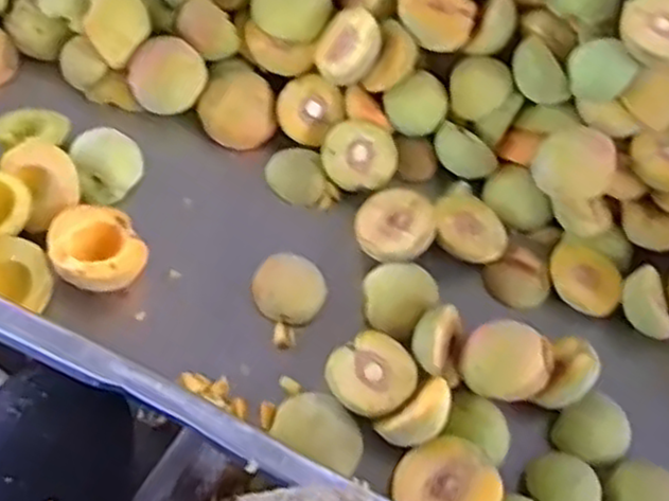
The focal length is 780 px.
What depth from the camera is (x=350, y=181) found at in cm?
63.6

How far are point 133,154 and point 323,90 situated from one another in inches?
6.56

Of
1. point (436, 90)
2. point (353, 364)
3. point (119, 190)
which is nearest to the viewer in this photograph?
point (353, 364)

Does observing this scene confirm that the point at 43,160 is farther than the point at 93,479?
Yes

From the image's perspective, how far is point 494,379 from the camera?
53.2 centimetres

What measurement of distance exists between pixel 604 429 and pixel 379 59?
12.86 inches

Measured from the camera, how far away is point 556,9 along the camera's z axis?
24.63 inches

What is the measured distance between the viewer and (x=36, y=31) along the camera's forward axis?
637 millimetres

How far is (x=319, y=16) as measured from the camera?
0.646 m

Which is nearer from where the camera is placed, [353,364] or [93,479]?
[93,479]

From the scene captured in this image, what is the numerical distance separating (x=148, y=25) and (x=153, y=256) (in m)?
0.189

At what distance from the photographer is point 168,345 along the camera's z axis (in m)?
0.569

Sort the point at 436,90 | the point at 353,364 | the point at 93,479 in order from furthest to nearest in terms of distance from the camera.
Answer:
1. the point at 436,90
2. the point at 353,364
3. the point at 93,479

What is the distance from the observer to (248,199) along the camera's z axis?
24.58 inches

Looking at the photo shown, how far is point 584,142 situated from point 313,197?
0.217 metres

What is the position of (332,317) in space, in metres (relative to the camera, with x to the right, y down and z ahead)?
(-0.002, 0.050, 0.582)

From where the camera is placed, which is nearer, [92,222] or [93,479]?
[93,479]

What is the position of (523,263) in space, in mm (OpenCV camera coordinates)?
(148, 10, 622)

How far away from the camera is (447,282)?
2.124ft

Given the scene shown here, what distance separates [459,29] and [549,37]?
0.072 m

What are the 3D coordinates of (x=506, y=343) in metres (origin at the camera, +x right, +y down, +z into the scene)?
(0.119, 0.065, 0.547)

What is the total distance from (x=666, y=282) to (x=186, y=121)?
0.416m

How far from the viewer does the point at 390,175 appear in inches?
25.16
